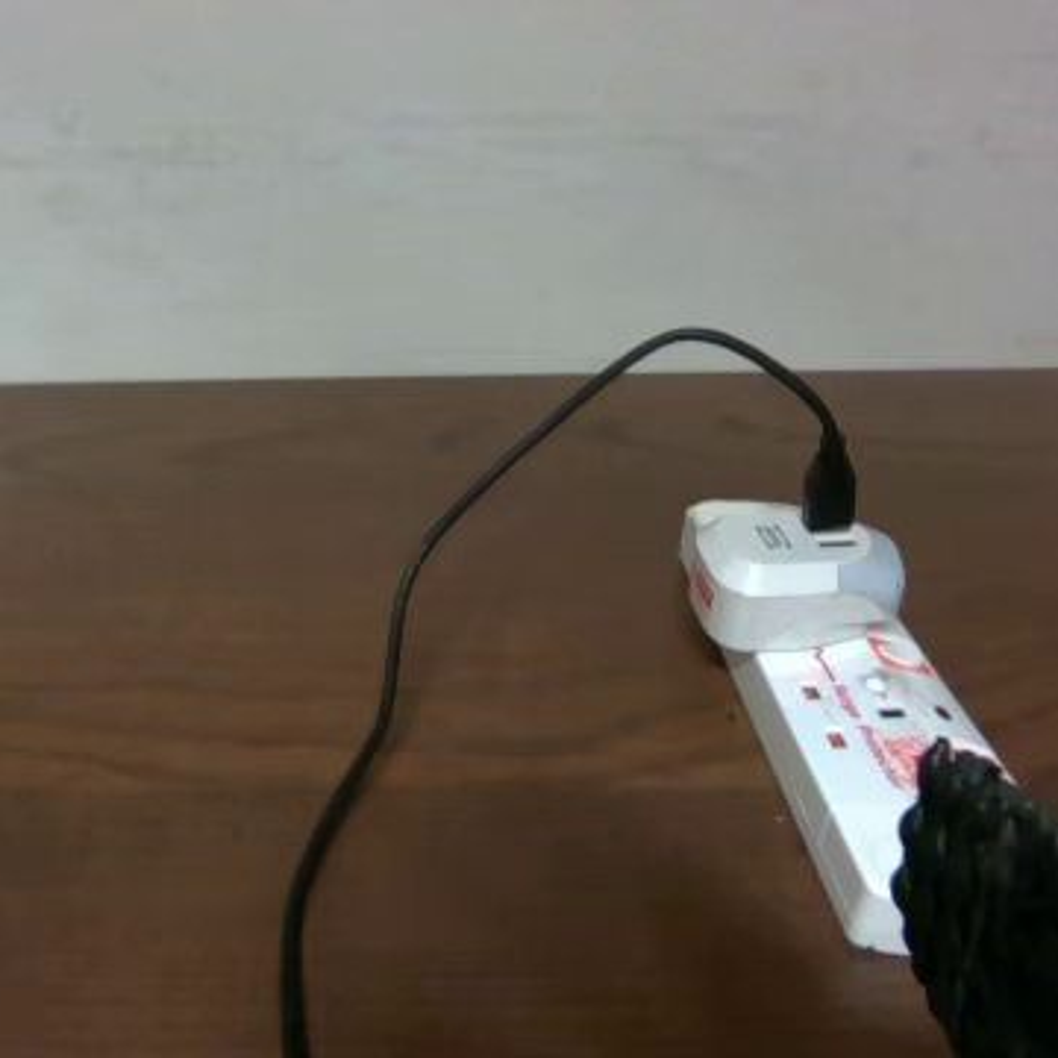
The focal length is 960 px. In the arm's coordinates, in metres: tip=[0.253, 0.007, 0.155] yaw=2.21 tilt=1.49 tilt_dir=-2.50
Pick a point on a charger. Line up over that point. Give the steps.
Charger: at (395, 648)
Going straight down, the gripper lands: below the picture
Gap right in the picture ≈ -0.013 m
Gap up in the picture ≈ 0.223 m
Picture right, in the arm's axes = (cos(yaw), sin(yaw)) = (cos(2.21), sin(2.21)) = (-0.597, 0.803)
Picture up, in the arm's axes = (-sin(yaw), cos(yaw)) = (-0.803, -0.597)
Move = gap right * picture right + gap up * picture up = -0.013 * (-0.597, 0.803) + 0.223 * (-0.803, -0.597) = (-0.171, -0.144) m
Target = tip + move = (0.253, 0.007) + (-0.171, -0.144) = (0.082, -0.137) m
Distance to move = sqrt((-0.171)^2 + (-0.144)^2) = 0.224 m
Already lined up (within 0.02 m)? 0.224 >= 0.02, so no
